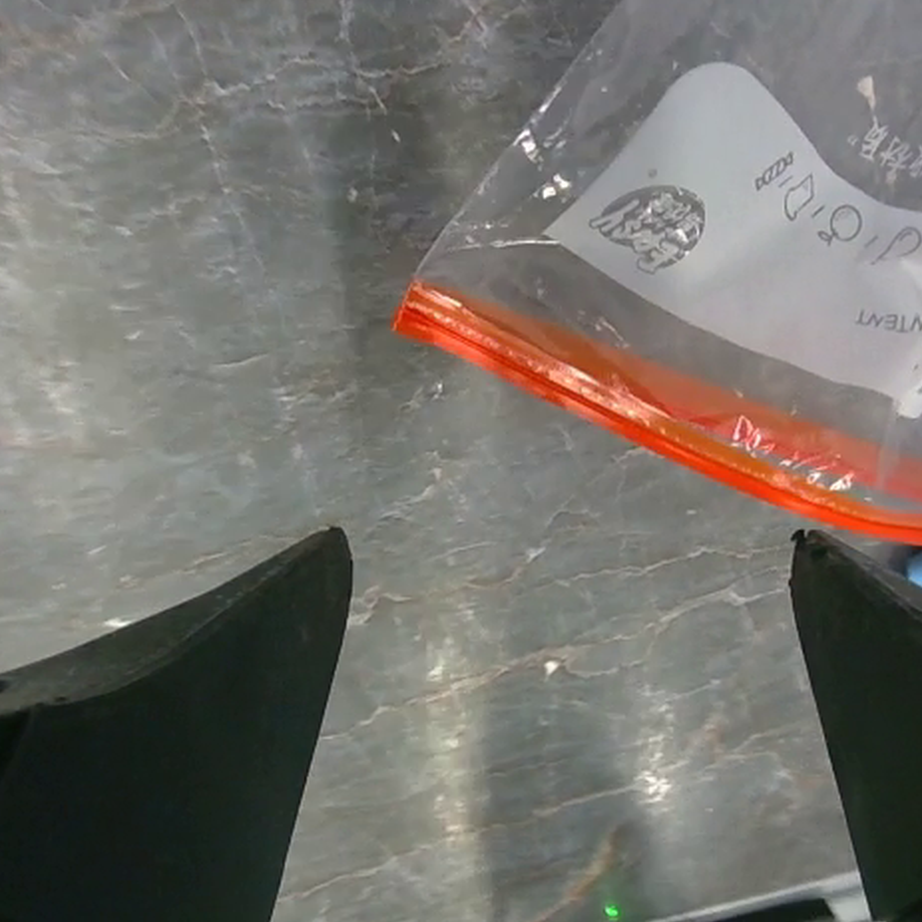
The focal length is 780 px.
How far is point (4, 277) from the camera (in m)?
0.16
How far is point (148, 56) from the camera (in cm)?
14.9
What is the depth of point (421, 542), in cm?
21.4
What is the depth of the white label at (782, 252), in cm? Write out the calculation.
Actual size ≈ 5.0 cm
Endpoints: (732, 341), (830, 170)
Size in pixels = √((830 − 732)² + (341 − 170)²) = 197 px
Distance = focal length × actual size / size in pixels = 780 × 5.0 / 197 = 19.8 cm
